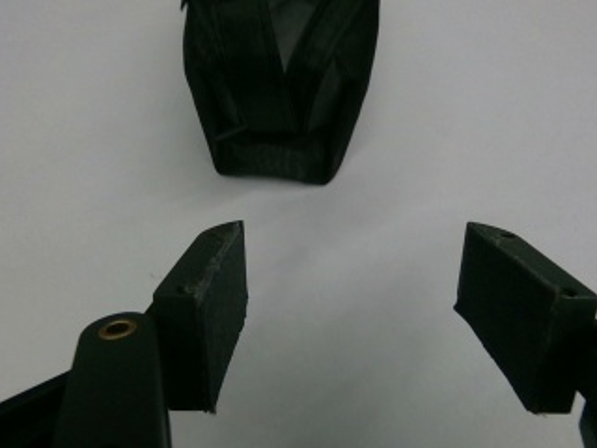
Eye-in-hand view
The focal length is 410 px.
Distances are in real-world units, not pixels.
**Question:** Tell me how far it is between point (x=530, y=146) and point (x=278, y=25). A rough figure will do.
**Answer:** 14 centimetres.

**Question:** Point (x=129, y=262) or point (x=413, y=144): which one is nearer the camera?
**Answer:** Point (x=129, y=262).

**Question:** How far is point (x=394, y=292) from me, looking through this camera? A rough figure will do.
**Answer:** 16 centimetres.

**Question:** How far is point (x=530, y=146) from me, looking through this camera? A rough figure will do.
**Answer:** 20 centimetres.

